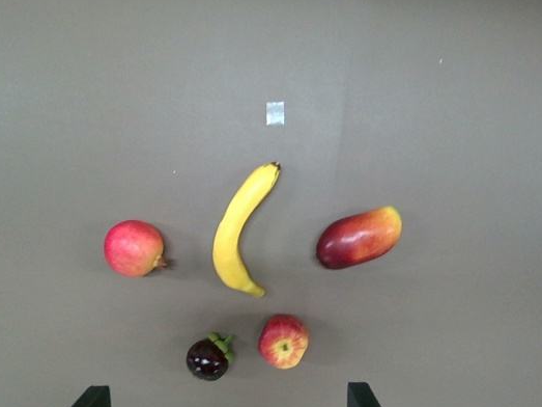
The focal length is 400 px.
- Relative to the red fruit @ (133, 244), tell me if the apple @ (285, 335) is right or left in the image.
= right
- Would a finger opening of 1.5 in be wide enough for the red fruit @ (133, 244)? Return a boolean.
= false
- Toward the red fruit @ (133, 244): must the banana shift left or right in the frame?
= left
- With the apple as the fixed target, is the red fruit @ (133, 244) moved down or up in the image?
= down
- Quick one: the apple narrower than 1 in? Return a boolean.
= false
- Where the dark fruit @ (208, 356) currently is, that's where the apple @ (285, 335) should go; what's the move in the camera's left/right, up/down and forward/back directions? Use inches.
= left: 4.2, then down: 1.4, then forward: 0.9
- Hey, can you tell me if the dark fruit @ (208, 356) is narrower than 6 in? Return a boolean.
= true
